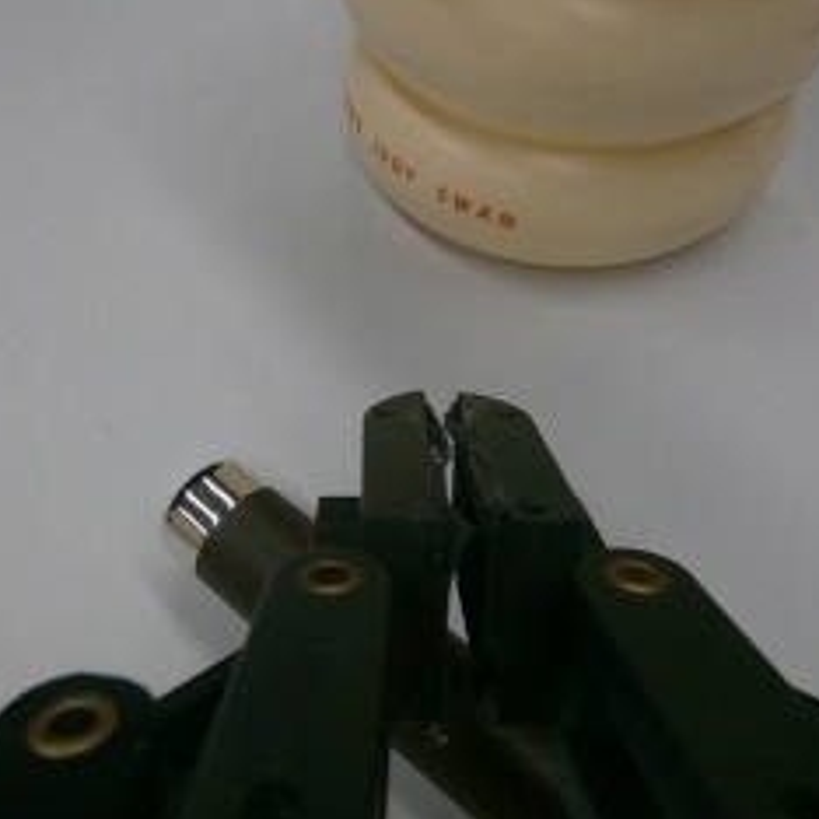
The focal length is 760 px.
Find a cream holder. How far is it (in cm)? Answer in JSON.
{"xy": [572, 117], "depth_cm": 13.1}
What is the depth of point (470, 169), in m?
0.148
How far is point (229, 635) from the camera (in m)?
0.129
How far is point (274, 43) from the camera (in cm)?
22.3
